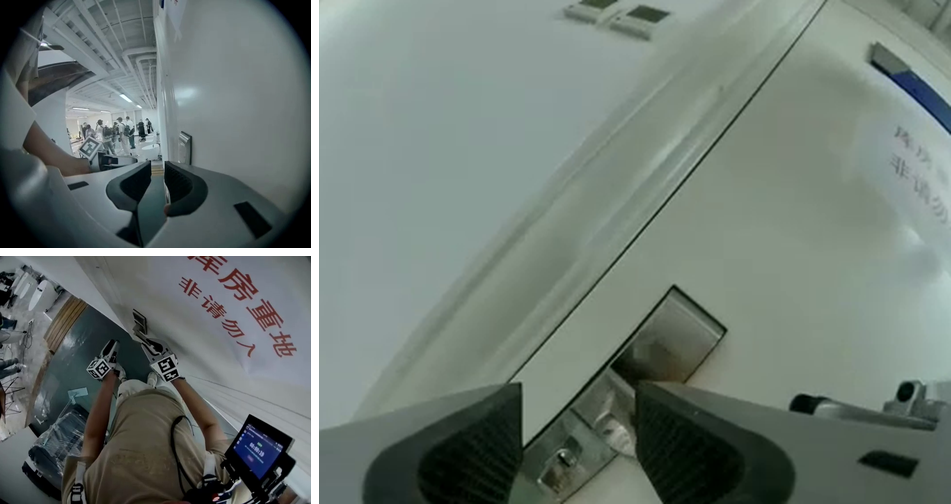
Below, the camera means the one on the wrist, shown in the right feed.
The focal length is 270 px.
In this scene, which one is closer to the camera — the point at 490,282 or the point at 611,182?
the point at 490,282

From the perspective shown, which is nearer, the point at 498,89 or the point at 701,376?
the point at 701,376

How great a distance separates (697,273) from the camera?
0.906 feet

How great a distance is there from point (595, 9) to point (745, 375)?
61.1 cm

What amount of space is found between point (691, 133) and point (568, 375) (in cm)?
30.2

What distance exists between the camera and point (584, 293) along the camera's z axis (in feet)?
0.873

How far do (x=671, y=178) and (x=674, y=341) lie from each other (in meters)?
0.175

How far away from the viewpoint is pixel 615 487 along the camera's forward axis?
21.6cm

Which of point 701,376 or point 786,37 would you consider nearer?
point 701,376

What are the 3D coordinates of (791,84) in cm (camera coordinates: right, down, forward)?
(24.6, -24.9, 35.5)

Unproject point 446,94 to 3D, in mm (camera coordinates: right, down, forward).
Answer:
(-314, -279, 352)

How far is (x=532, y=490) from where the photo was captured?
20.4cm

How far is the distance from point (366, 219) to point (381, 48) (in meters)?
0.634

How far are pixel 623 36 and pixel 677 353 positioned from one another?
1.547ft

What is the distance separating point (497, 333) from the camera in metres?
0.242

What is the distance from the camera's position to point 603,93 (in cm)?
33.5

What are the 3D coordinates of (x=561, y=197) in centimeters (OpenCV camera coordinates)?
(-7.5, -5.7, 26.8)

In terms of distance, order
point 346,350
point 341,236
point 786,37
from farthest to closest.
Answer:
point 786,37, point 341,236, point 346,350

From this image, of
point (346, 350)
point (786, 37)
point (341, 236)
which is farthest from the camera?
point (786, 37)

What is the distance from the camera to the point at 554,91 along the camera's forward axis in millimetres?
340

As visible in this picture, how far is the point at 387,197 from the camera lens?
0.969 ft

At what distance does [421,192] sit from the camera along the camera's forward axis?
0.296 meters

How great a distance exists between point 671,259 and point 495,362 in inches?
8.32
